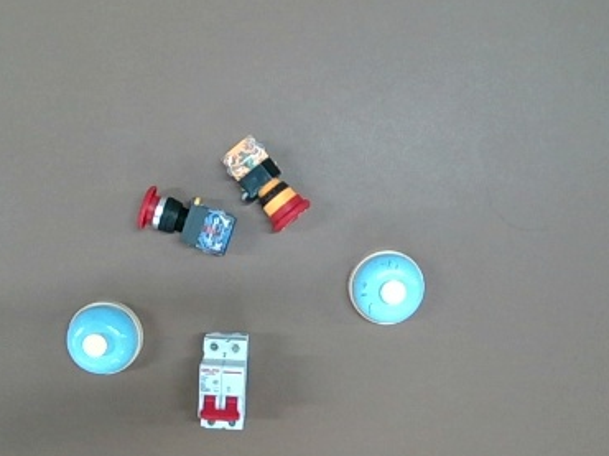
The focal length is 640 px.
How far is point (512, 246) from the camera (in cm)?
55.4
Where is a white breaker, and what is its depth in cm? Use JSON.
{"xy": [224, 361], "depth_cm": 51.8}
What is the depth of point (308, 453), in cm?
58.0
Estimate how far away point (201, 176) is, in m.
0.545
